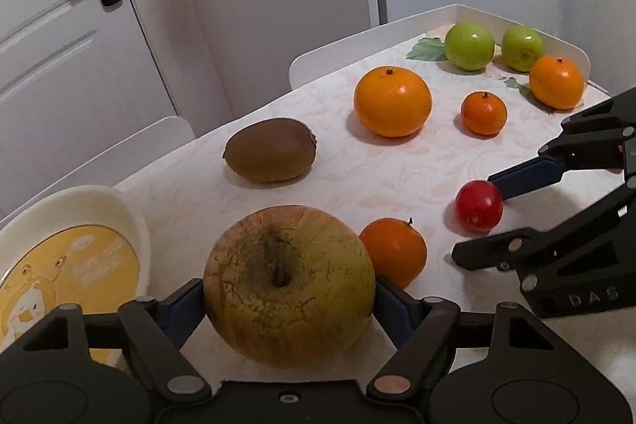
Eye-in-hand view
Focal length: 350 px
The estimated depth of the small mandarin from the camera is 17.3 cm.
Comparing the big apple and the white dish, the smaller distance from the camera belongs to the big apple.
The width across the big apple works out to 6.9 cm.
